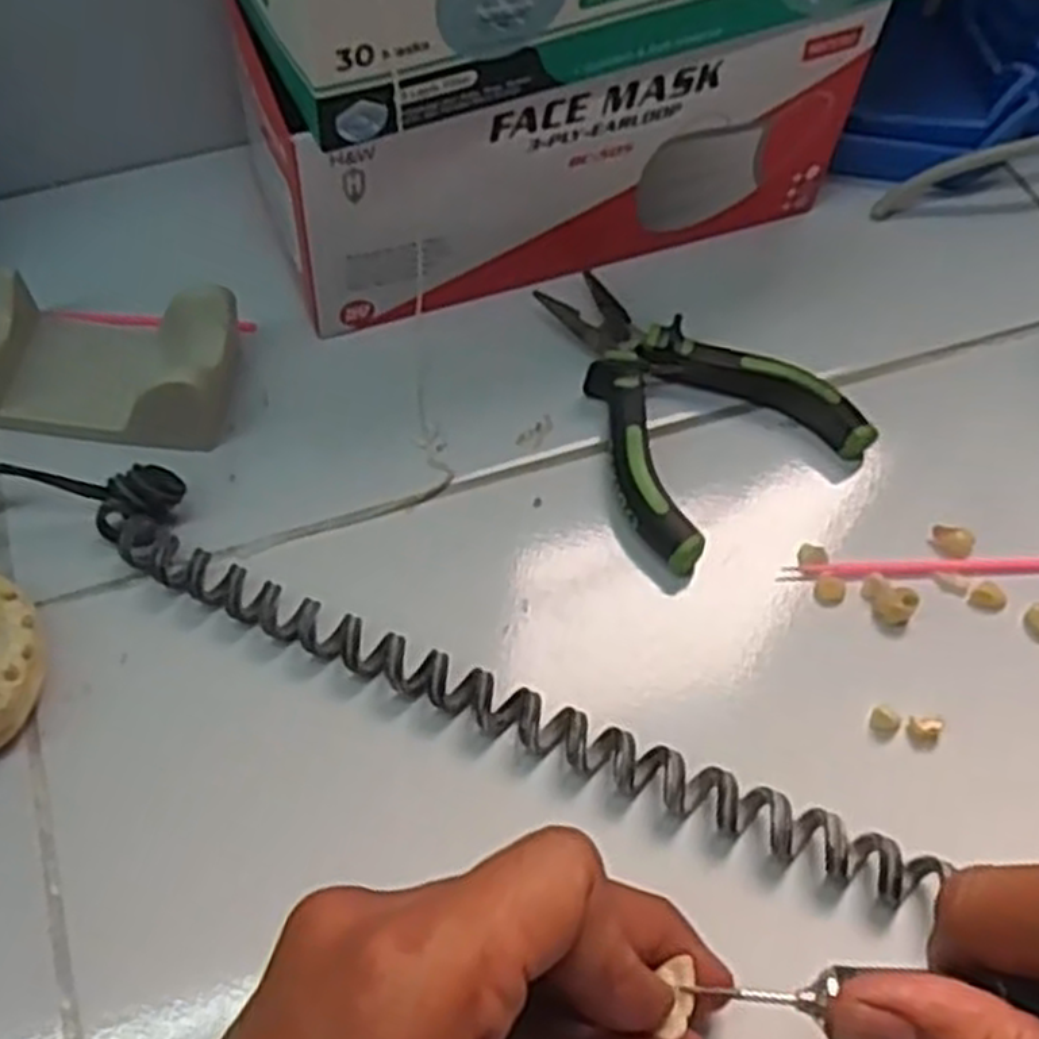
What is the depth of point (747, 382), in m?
0.348
